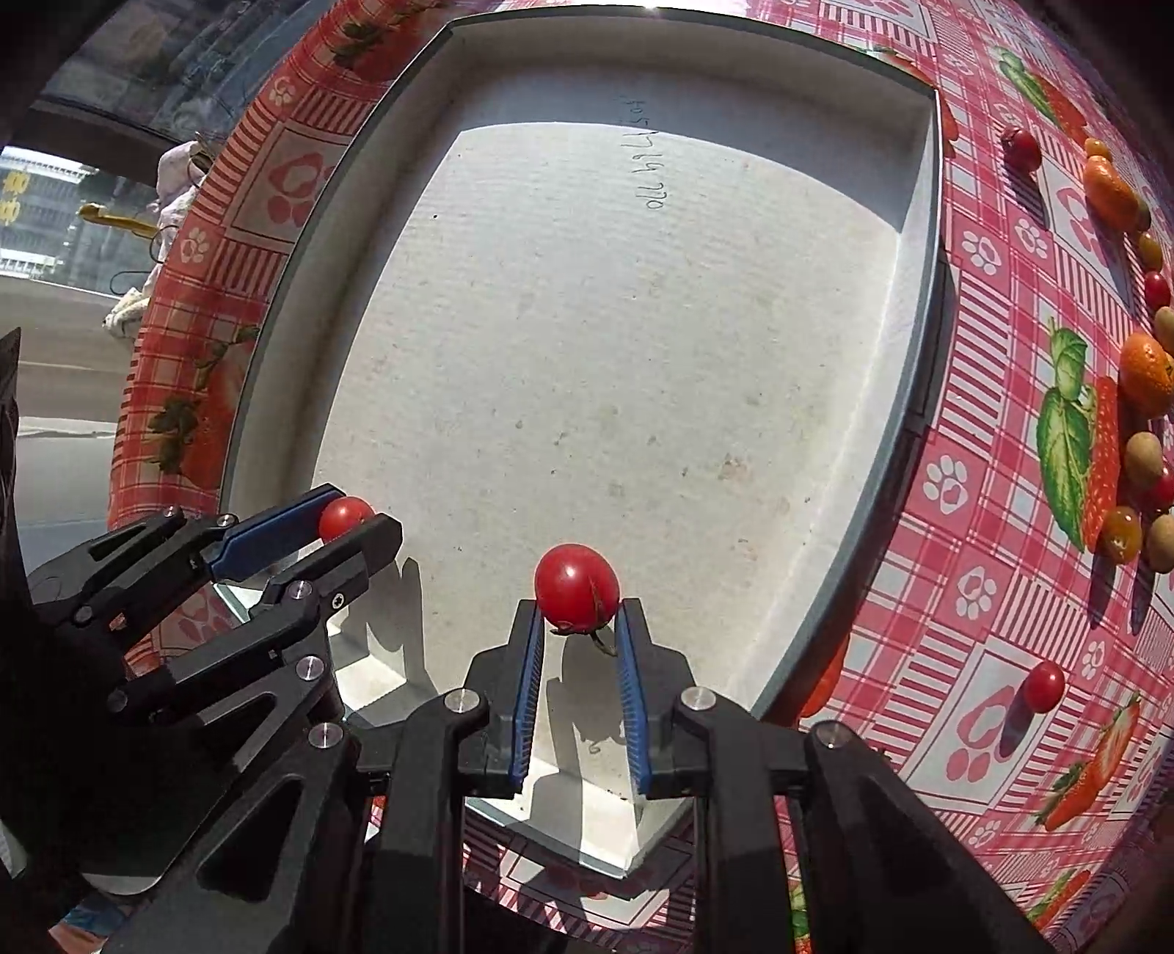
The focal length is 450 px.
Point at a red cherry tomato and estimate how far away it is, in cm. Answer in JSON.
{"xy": [577, 588], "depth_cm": 11.2}
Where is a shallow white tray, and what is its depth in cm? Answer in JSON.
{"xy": [609, 286], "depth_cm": 13.2}
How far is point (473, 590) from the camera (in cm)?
15.1
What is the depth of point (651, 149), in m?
0.123
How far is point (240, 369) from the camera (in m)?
0.173
